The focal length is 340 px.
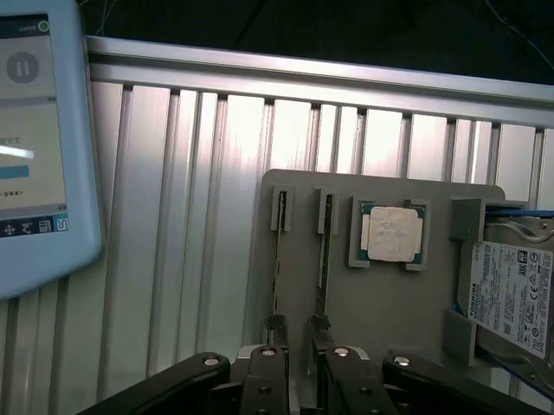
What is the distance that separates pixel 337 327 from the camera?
281 mm

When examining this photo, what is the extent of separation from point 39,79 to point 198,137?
0.402 feet

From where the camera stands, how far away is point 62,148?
0.250 m

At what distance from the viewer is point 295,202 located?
0.930 feet

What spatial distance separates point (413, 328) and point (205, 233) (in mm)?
192

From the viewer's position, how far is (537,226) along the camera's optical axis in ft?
0.675

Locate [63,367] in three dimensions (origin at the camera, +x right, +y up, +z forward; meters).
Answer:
(-0.179, -0.131, 0.284)

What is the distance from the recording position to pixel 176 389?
0.276 feet

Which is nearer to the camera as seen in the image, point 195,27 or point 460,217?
point 460,217

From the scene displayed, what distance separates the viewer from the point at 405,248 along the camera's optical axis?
272mm

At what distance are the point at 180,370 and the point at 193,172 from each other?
21.3 cm

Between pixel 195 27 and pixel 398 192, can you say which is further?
pixel 195 27

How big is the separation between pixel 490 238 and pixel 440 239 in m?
0.044

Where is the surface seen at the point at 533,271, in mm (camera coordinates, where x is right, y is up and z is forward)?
(154, -36, 202)

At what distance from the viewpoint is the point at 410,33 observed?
3.611ft

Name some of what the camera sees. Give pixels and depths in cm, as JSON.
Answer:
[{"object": "flat grey plastic parts tray", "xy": [381, 303], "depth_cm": 28.3}, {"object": "ribbed aluminium worktop", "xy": [174, 217], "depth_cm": 28.6}, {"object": "pale blue touchscreen tablet", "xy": [35, 130], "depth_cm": 25.1}, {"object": "square silver processor chip", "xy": [391, 234], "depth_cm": 27.1}, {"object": "labelled silver hard drive", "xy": [515, 298], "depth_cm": 21.4}]

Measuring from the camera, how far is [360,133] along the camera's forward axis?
11.52 inches

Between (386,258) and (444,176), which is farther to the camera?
(444,176)
